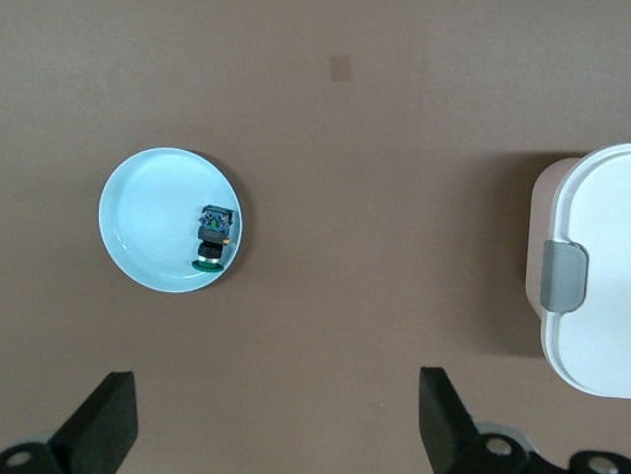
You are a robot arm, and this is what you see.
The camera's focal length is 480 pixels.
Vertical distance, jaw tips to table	42.5 centimeters.
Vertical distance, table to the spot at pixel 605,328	15.2 centimeters.
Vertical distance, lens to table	57.6 centimeters.
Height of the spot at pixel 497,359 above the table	0.0 centimeters.
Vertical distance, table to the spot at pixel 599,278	15.3 centimeters.
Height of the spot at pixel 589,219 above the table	15.3 centimeters.
